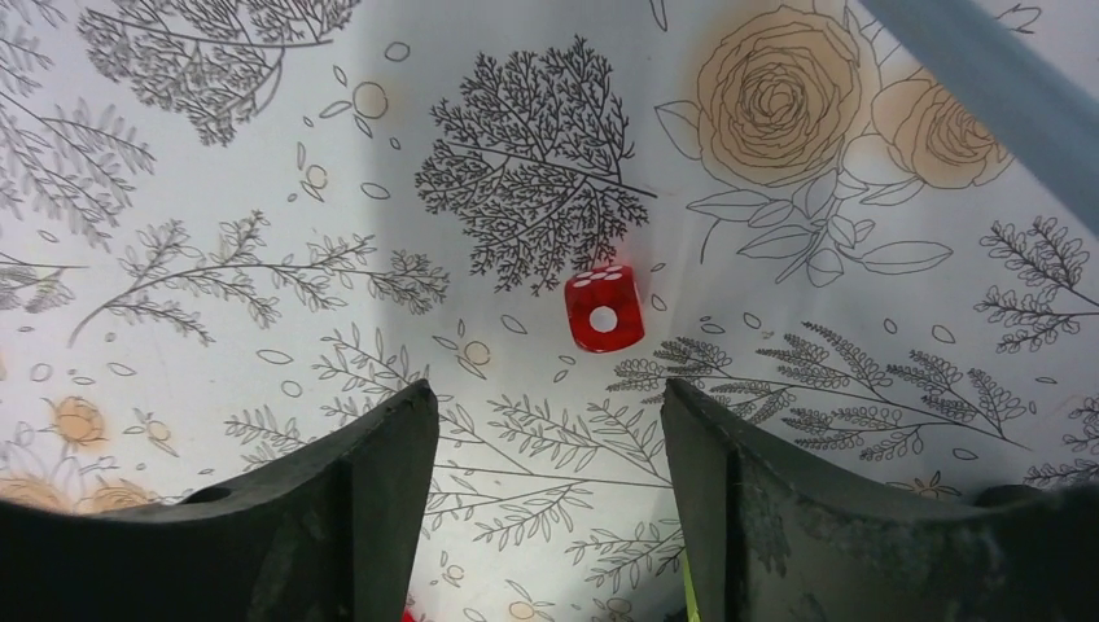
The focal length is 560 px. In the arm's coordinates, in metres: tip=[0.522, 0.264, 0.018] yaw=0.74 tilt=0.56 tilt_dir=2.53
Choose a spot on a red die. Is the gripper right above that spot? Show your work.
Red die: at (600, 290)
Spot straight below the gripper: (557, 369)
Error right in the picture ≈ 0.012 m
Error up in the picture ≈ 0.028 m
Picture right, in the arm's axes = (cos(yaw), sin(yaw)) = (cos(0.74), sin(0.74)) = (0.738, 0.674)
Picture up, in the arm's axes = (-sin(yaw), cos(yaw)) = (-0.674, 0.738)
Move = error right · picture right + error up · picture up = 0.012 · (0.738, 0.674) + 0.028 · (-0.674, 0.738) = (-0.010, 0.029) m
New position = tip + move = (0.522, 0.264) + (-0.010, 0.029) = (0.512, 0.293) m
Length of the move = √((-0.010)² + 0.029²) = 0.031 m
Lined up (within 0.02 m)? 0.031 ≥ 0.02, so no
